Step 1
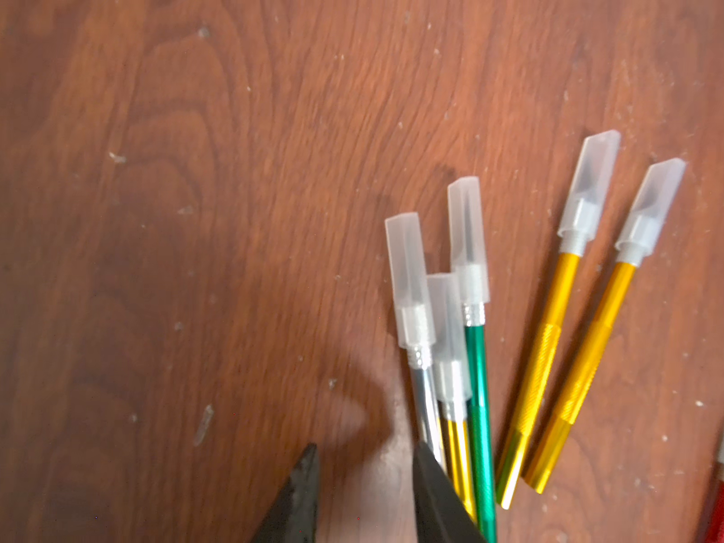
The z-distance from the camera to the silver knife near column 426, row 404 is 0.103 metres.
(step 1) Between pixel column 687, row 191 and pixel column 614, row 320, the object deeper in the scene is pixel column 687, row 191.
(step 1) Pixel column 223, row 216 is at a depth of 0.095 metres.
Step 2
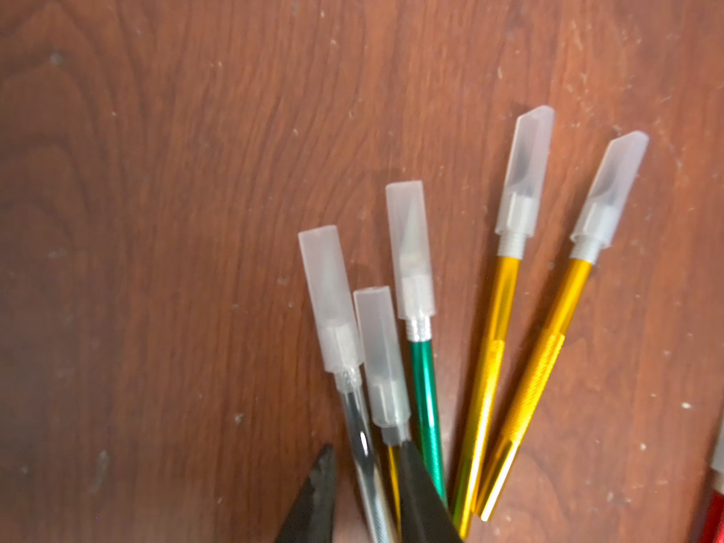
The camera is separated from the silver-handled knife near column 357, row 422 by 0.097 metres.
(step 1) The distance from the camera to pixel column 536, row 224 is 0.123 metres.
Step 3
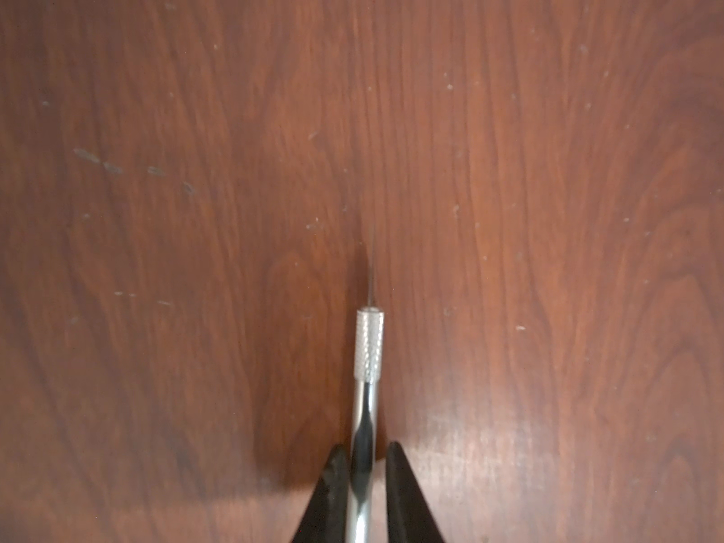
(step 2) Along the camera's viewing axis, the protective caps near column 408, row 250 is 0.096 metres out.
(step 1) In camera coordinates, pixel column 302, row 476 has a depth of 0.075 metres.
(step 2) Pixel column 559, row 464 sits 0.119 metres from the camera.
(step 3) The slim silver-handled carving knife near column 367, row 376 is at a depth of 0.091 metres.
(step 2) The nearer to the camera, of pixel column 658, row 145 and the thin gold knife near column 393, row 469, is the thin gold knife near column 393, row 469.
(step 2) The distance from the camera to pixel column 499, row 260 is 0.105 metres.
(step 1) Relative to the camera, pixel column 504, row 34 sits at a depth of 0.122 metres.
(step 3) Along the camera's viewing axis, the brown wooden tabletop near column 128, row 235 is 0.093 metres out.
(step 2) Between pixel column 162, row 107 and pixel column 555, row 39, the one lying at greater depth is pixel column 555, row 39.
